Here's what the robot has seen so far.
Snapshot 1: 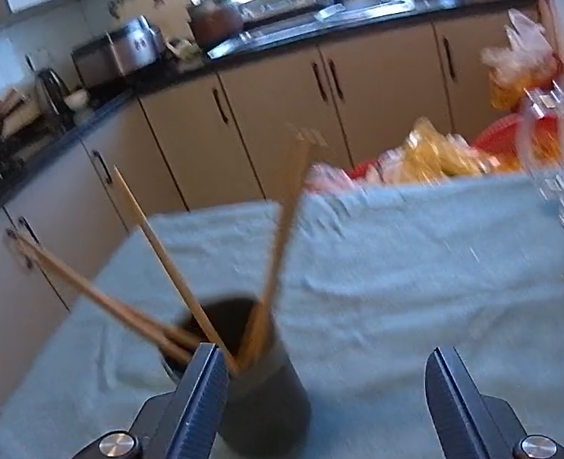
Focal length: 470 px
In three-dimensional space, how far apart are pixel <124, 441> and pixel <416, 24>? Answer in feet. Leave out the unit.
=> 4.6
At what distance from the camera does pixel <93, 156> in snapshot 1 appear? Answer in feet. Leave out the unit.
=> 4.7
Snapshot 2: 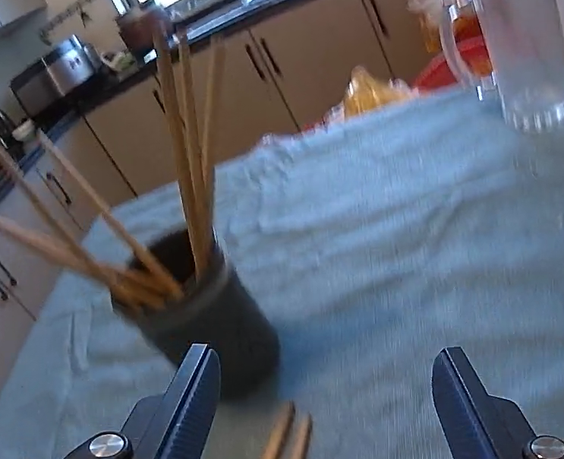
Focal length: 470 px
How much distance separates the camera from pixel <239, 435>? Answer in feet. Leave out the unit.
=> 0.9
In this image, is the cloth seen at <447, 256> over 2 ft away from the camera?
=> No.
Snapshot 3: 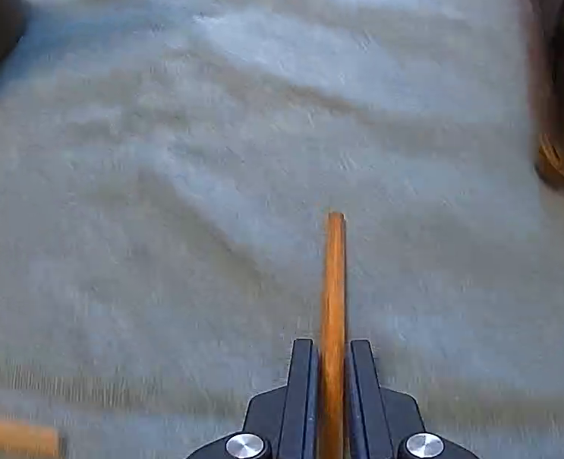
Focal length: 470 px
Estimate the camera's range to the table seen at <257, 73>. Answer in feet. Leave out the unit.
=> 0.6
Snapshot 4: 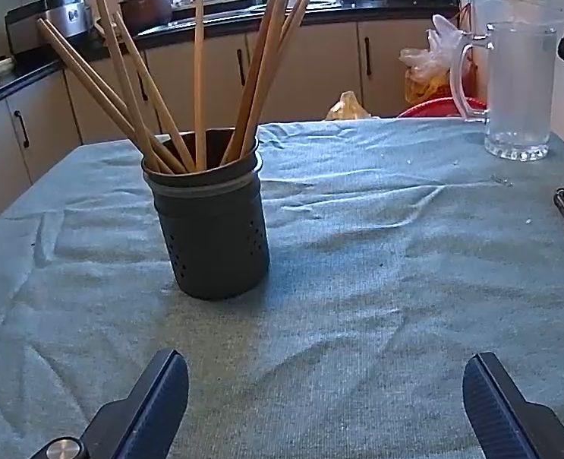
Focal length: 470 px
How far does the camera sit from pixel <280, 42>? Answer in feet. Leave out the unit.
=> 0.9
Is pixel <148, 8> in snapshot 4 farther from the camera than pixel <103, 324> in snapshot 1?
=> Yes.
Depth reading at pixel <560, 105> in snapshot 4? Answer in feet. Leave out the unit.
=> 2.3
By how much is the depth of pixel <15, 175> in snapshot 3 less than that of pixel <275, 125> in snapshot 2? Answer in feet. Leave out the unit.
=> 4.6
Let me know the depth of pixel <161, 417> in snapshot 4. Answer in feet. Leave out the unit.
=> 0.3
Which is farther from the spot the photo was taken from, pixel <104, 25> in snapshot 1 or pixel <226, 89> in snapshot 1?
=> pixel <104, 25> in snapshot 1
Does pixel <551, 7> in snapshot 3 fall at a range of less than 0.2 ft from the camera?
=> No.
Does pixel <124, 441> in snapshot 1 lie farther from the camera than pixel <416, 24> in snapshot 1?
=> No.
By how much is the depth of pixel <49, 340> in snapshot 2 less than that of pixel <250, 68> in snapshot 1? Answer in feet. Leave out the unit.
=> 3.3
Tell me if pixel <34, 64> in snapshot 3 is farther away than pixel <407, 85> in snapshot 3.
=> Yes.
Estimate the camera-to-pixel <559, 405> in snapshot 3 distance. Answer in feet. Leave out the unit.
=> 0.4
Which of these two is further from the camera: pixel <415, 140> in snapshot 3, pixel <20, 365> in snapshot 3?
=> pixel <415, 140> in snapshot 3
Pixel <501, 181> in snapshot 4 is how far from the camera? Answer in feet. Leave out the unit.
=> 1.4
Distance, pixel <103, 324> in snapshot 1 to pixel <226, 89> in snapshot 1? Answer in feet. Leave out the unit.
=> 3.9
